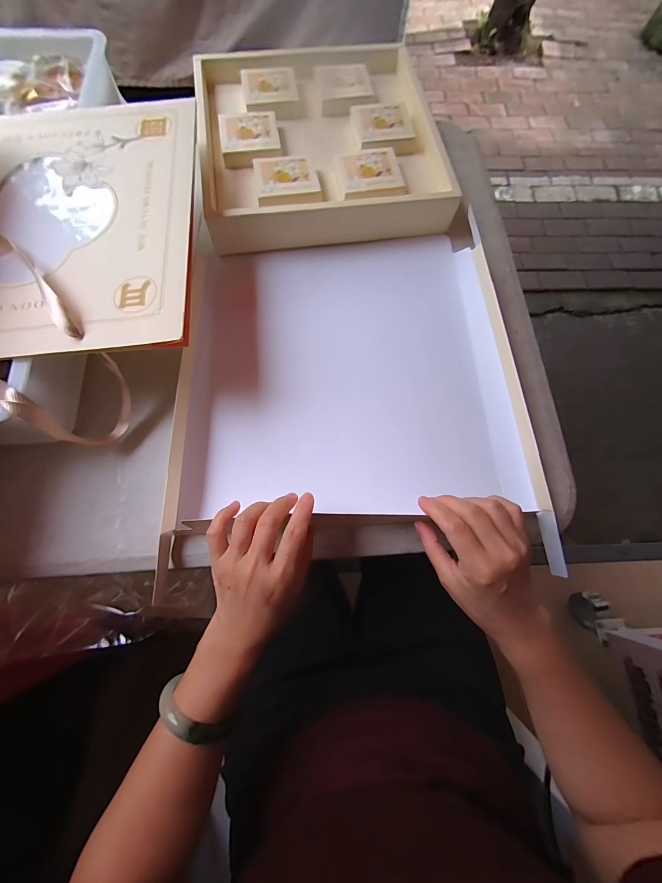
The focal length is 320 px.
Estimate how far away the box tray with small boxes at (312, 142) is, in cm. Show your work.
Edges: (197, 149), (445, 150)
Physical size ≈ 38.7 cm
Apparent size = √((445 - 197)² + (150 - 149)²) = 248 px
Distance from the camera = focal length × physical size / apparent size = 320 × 38.7 / 248 = 49.9 cm
